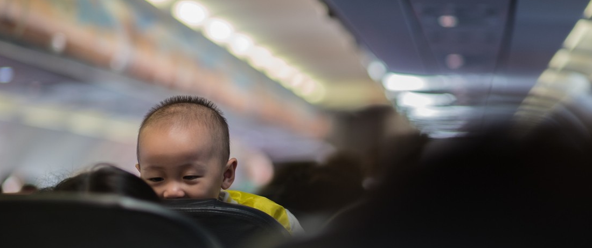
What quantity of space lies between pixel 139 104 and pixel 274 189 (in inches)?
301

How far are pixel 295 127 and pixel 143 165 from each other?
563 inches

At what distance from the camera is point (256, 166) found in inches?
730

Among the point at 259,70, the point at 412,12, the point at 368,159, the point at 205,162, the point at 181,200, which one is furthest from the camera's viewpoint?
the point at 259,70

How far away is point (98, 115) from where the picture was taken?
39.0ft

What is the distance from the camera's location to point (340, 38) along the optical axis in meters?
11.9

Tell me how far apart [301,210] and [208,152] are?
1229mm

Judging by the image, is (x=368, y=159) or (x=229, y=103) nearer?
(x=368, y=159)

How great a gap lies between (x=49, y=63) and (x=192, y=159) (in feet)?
18.0

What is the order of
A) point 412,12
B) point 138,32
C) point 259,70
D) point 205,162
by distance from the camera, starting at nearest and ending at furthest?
point 205,162
point 412,12
point 138,32
point 259,70

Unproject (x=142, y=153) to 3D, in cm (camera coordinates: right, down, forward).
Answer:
(-40, 8, 190)

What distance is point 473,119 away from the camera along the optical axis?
13631mm

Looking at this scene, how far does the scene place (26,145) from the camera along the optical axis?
1092cm

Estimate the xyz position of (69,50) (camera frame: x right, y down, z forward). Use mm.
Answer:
(-2017, -654, 6462)

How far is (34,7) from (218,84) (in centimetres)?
510

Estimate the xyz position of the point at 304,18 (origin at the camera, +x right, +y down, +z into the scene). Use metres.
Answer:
(0.11, -1.40, 9.74)

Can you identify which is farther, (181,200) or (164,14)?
(164,14)

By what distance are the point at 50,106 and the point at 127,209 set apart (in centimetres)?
1004

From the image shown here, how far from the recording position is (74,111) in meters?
11.1

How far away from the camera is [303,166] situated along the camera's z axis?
148 inches

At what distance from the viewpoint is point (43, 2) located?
568 centimetres

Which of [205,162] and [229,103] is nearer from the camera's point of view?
[205,162]

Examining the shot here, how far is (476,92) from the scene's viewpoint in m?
11.2
